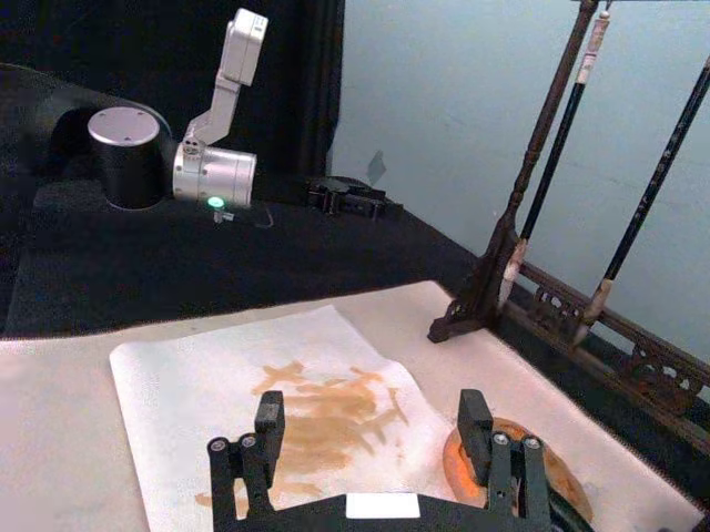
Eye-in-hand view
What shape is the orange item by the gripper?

It is rounded, like a shallow dish.

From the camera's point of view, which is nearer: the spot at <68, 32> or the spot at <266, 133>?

the spot at <68, 32>

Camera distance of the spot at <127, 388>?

about 347 millimeters

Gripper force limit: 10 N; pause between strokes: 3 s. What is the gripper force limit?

10 N

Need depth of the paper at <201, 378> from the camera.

about 371 millimeters

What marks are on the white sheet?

It has light brown, streaky brush strokes on it.

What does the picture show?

A black two-fingered gripper is over a table with a painted white sheet, a round orange item and a rack of hanging brushes, with a silver and white robot arm behind.

